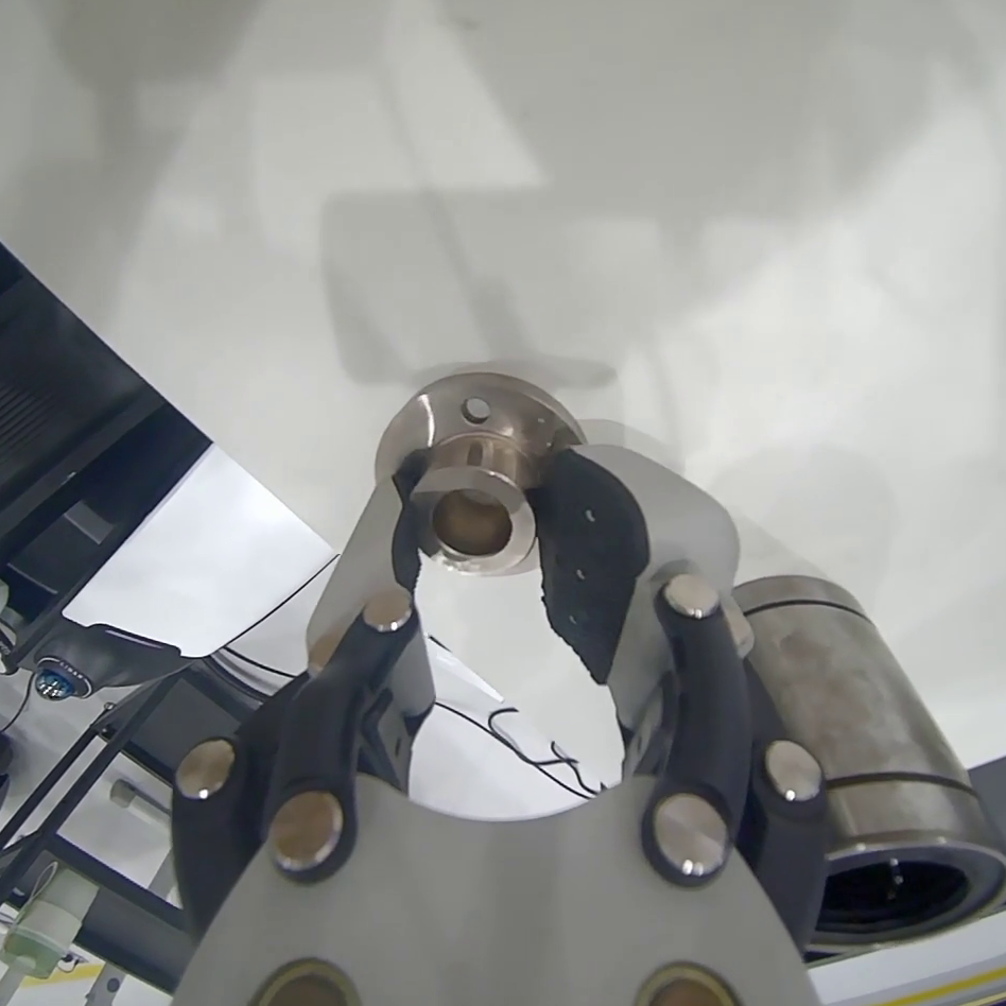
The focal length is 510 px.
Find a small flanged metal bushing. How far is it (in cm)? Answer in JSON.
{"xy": [473, 472], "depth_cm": 11.1}
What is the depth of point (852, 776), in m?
0.090
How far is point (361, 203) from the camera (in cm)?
10.7
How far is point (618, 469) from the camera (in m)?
0.107
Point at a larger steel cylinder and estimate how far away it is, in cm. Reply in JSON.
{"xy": [857, 728], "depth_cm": 9.8}
